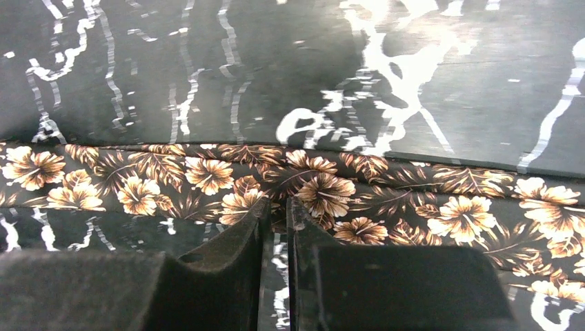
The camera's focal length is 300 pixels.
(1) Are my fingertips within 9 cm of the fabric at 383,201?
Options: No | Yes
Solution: Yes
